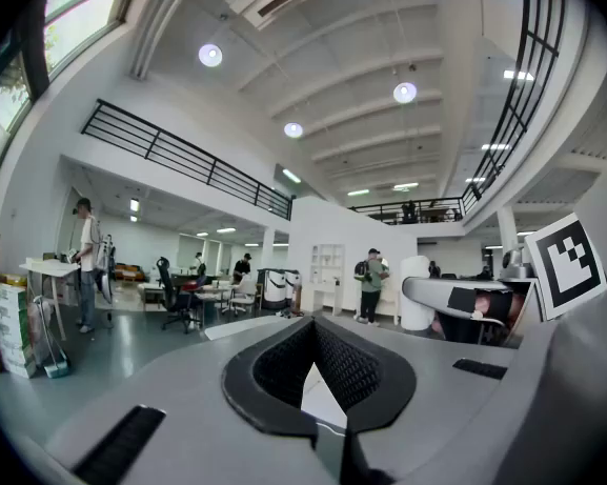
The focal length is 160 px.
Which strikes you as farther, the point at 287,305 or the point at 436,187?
the point at 436,187

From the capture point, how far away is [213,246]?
25.202ft

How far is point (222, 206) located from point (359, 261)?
375.4 cm

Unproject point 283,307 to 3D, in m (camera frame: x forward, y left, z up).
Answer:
(4.076, 0.539, -1.749)

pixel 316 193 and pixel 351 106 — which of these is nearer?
pixel 351 106

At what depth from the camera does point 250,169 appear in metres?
4.456

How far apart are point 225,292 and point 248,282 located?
78.8cm

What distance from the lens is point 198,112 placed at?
2883 mm

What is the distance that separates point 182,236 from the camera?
6.633 meters

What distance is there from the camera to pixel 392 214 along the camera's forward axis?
17.168 feet

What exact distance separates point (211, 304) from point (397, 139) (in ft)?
24.391

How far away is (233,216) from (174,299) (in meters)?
2.547

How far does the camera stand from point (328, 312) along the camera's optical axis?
397.4 centimetres

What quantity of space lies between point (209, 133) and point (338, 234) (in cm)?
445.2

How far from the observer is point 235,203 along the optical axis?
152.84 inches

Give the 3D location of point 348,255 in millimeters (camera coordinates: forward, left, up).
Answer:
(4246, -1238, -350)

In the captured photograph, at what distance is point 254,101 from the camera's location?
397.9 centimetres

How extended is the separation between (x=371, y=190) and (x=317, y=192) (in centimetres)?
307.8

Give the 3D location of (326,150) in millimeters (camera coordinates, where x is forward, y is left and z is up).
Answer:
(6119, -962, 3885)

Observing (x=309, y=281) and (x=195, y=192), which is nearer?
(x=195, y=192)

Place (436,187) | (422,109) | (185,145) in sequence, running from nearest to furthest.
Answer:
(185,145), (422,109), (436,187)

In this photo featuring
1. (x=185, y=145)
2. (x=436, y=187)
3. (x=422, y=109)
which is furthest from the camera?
(x=436, y=187)

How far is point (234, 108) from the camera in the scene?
364.3cm
